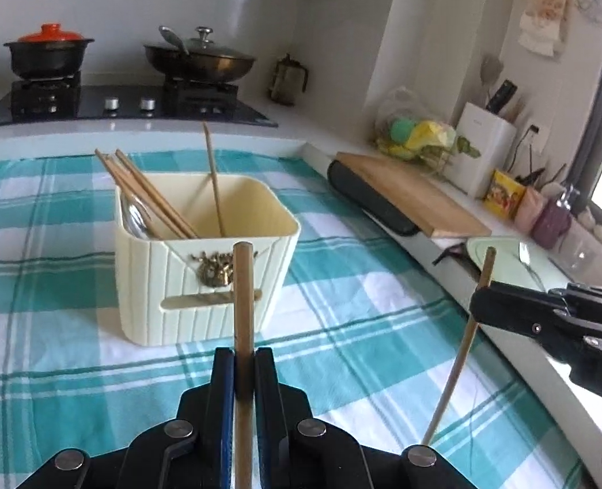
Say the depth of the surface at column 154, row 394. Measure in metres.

0.269 metres

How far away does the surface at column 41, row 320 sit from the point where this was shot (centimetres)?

28.2 centimetres

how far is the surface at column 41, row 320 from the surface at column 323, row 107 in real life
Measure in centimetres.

106.4 centimetres

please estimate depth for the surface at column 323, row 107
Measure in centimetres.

113.7 centimetres

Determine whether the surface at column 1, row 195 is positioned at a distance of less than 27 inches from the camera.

yes

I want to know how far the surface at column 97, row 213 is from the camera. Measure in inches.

18.1 inches

